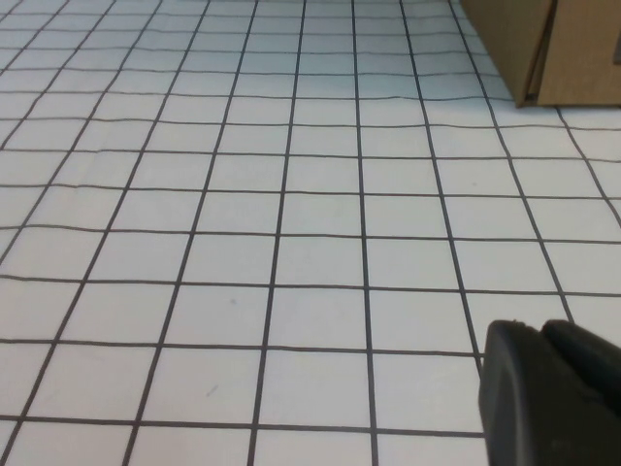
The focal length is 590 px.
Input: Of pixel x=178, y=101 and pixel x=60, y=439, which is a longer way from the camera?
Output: pixel x=178, y=101
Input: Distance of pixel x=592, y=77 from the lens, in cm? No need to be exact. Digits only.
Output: 41
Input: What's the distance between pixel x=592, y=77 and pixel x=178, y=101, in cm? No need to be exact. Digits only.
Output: 29
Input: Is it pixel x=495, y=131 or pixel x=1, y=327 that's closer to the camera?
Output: pixel x=1, y=327
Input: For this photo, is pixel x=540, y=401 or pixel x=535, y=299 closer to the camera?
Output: pixel x=540, y=401
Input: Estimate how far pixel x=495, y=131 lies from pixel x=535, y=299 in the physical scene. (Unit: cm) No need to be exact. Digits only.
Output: 16
